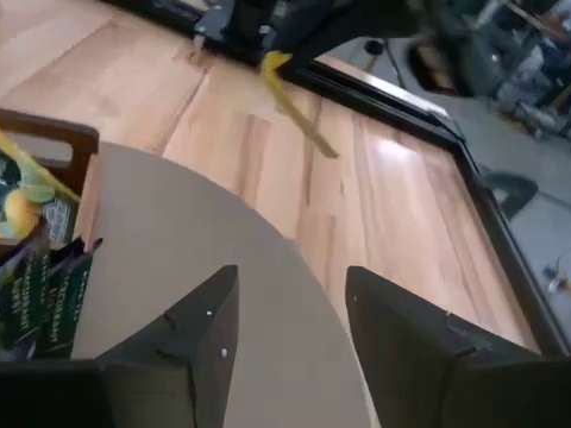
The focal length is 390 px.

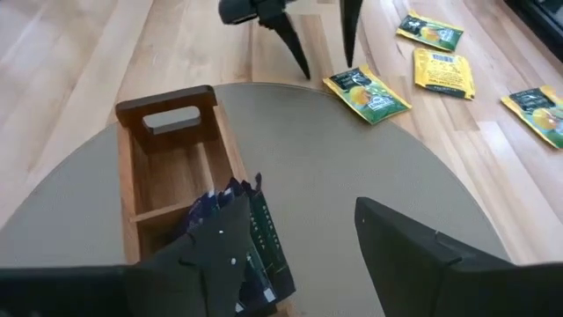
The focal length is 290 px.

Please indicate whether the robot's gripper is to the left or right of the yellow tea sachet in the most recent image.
left
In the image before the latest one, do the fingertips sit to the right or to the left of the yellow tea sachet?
right
